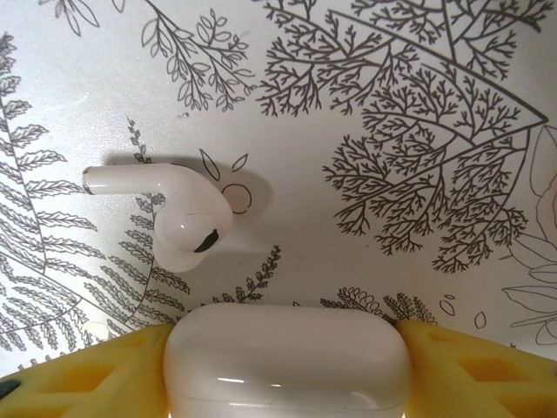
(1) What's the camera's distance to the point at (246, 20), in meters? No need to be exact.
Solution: About 0.06 meters.
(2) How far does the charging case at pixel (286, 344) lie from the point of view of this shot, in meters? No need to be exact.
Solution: About 0.08 meters.
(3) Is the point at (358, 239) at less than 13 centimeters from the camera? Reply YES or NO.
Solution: YES.
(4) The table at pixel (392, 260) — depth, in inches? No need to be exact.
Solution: About 3 inches.
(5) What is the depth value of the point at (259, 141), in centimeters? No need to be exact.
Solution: About 7 centimeters.
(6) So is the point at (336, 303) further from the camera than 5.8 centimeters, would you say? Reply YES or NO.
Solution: YES.
